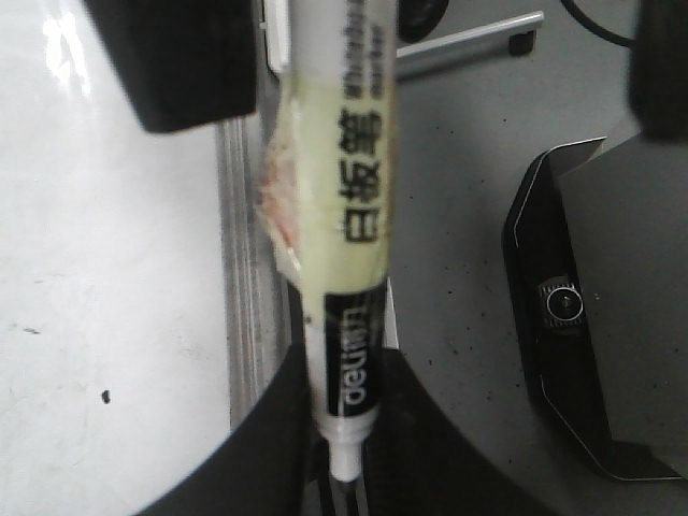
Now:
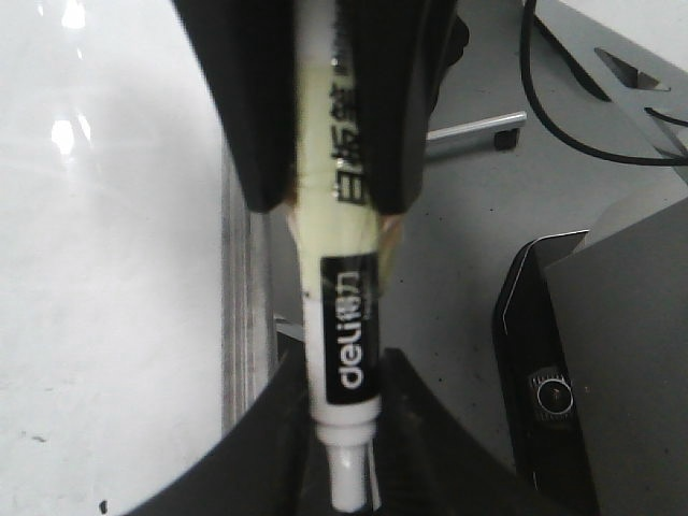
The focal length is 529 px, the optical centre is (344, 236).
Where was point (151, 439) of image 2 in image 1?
[151, 331]
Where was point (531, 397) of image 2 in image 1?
[540, 305]
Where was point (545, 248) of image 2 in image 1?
[561, 156]
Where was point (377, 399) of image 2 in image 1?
moved
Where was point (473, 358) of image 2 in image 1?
[483, 271]
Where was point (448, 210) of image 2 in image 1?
[459, 121]
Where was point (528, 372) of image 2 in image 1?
[538, 282]
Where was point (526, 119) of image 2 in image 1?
[543, 20]
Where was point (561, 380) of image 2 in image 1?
[572, 288]
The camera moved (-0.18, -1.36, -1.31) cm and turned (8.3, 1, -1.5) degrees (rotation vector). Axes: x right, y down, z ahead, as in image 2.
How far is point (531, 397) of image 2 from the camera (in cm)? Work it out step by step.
In image 1: (540, 305)
Lens distortion: small
Corrected for the turn = (540, 305) rotated by (-8.3, -1, 1.5) degrees = (532, 389)
Disparity in y = 389 - 397 = -8 px, too small to triangulate
Estimated depth ~ 84.4 cm
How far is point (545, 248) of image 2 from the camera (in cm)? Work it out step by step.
In image 1: (561, 156)
Lens distortion: small
Corrected for the turn = (561, 156) rotated by (-8.3, -1, 1.5) degrees = (549, 239)
Disparity in y = 239 - 248 = -9 px, too small to triangulate
Estimated depth ~ 91.3 cm
